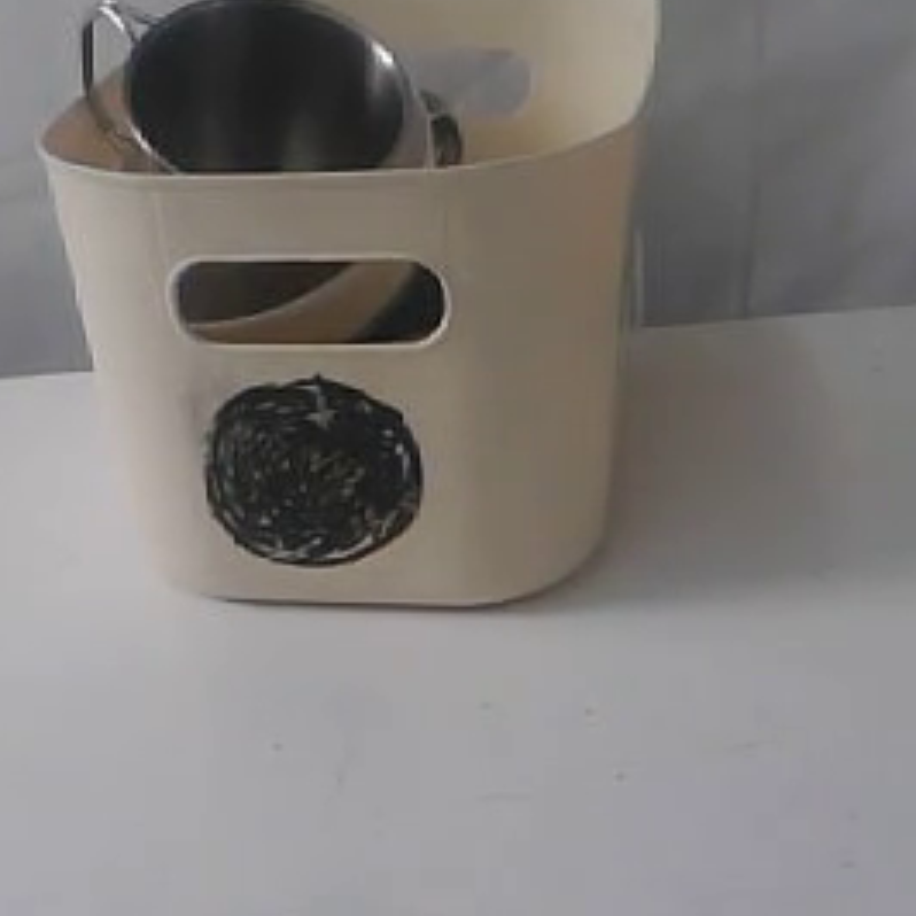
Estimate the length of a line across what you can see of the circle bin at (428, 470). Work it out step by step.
Physical size ≈ 15.7 cm
Edges: (77, 292), (621, 292)
Size in pixels = 621 − 77 = 544 px
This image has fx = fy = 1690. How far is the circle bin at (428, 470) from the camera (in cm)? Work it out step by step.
Distance from the camera = focal length × physical size / size in pixels = 1690 × 15.7 / 544 = 48.8 cm
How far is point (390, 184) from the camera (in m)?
0.439
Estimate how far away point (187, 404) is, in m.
0.496
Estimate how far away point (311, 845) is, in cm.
43.2
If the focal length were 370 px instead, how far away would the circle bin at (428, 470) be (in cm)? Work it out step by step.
Distance from the camera = focal length × physical size / size in pixels = 370 × 15.7 / 544 = 10.7 cm
